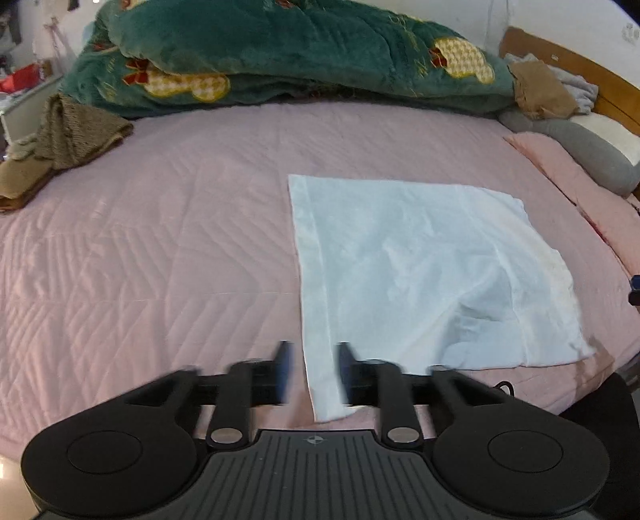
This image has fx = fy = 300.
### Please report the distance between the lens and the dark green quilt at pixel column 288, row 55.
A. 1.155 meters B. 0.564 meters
B

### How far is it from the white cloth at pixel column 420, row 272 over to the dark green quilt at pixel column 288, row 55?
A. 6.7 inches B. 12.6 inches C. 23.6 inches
C

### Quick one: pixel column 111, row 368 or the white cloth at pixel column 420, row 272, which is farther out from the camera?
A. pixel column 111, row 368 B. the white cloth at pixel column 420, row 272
B

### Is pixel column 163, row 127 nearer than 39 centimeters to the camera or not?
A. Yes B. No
B

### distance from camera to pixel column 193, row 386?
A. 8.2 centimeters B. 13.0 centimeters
A

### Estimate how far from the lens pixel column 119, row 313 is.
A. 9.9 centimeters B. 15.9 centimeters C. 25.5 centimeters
C

